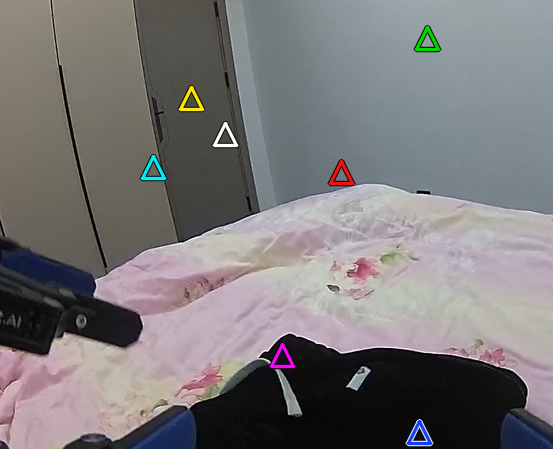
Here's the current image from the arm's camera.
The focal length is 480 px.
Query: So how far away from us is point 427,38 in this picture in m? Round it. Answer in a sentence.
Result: Point 427,38 lies at roughly 2.1 m from the camera.
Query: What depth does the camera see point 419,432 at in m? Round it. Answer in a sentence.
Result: Measured from the camera, point 419,432 is 0.4 m away.
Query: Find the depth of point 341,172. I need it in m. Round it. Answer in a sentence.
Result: Looking through the camera, point 341,172 is about 2.8 m away.
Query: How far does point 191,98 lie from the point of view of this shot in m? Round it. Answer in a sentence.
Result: Looking through the camera, point 191,98 is about 3.1 m away.
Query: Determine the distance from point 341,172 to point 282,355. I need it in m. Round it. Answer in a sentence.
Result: The Euclidean distance from point 341,172 to point 282,355 measures 2.4 m.
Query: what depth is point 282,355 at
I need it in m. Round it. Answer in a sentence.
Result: The range from the camera to point 282,355 is 0.5 m.
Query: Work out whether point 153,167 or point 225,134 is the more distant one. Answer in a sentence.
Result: Of the two, point 153,167 and point 225,134, the farther is point 225,134.
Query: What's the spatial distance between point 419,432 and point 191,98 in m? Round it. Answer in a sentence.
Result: Measured in 3D, the distance from point 419,432 to point 191,98 is 3.0 m.
